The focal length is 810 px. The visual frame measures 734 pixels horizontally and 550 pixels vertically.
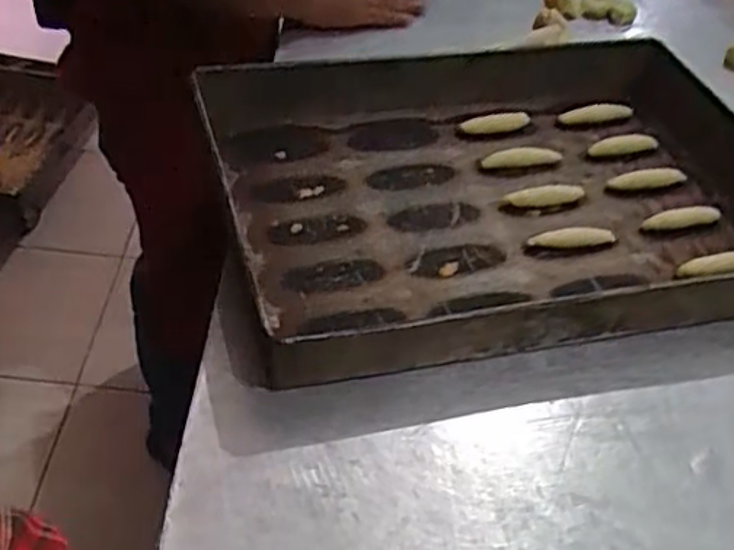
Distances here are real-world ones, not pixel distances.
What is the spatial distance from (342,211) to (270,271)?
0.353 ft

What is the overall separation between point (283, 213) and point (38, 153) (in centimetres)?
155.2

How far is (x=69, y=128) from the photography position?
6.480 feet

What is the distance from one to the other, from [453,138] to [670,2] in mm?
587

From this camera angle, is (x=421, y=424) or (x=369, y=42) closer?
(x=421, y=424)

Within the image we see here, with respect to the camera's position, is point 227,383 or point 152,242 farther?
point 152,242

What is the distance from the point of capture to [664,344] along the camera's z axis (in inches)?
27.26

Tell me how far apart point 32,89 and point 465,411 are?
174.1 cm

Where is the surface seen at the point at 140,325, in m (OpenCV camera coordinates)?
(-0.429, 0.096, 1.505)

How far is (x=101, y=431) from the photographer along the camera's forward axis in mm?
1574

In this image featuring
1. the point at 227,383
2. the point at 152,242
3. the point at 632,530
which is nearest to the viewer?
the point at 632,530

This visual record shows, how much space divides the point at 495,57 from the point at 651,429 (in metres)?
0.487

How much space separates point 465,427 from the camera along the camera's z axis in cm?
59.4

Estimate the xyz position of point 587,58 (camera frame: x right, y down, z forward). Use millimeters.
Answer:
(244, -238, 978)

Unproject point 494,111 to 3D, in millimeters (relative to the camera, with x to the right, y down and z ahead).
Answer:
(133, -171, 915)

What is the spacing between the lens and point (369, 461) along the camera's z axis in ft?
1.840

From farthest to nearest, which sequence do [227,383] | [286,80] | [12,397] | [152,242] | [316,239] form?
[12,397] → [152,242] → [286,80] → [316,239] → [227,383]

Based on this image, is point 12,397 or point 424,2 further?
point 12,397

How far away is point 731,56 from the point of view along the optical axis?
1099mm

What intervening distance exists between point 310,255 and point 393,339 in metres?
0.164

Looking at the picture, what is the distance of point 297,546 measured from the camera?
19.76 inches

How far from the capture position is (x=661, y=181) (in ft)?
2.798

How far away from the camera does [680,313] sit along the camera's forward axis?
2.269 feet
